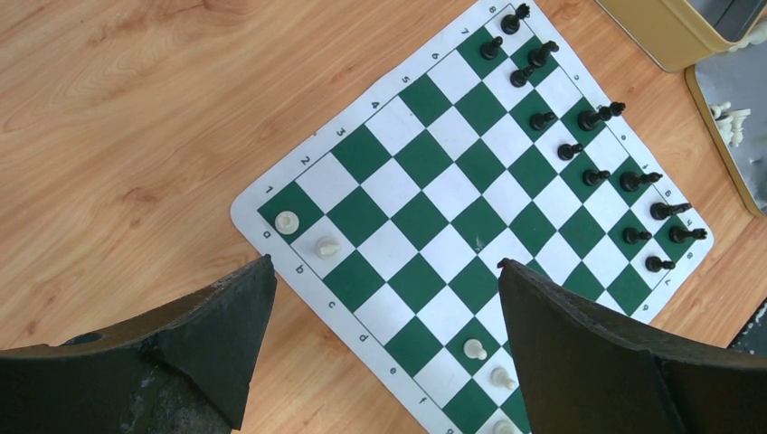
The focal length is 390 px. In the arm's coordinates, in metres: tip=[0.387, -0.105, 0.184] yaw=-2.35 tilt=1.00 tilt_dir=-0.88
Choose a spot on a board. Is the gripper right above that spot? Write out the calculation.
Board: at (427, 178)
Going straight down, the gripper lands at: (352, 262)
Offset right in the picture ~ 0.062 m
Offset up in the picture ~ 0.072 m
Picture right, in the arm's axes = (cos(yaw), sin(yaw)) = (cos(-2.35), sin(-2.35)) = (-0.703, -0.711)
Picture up, in the arm's axes = (-sin(yaw), cos(yaw)) = (0.711, -0.703)
Move = offset right * picture right + offset up * picture up = 0.062 * (-0.703, -0.711) + 0.072 * (0.711, -0.703) = (0.008, -0.095) m
New position = tip + move = (0.387, -0.105) + (0.008, -0.095) = (0.395, -0.200) m
Length of the move = sqrt(0.008**2 + (-0.095)**2) = 0.095 m
Lined up (within 0.02 m)? 0.095 >= 0.02, so no
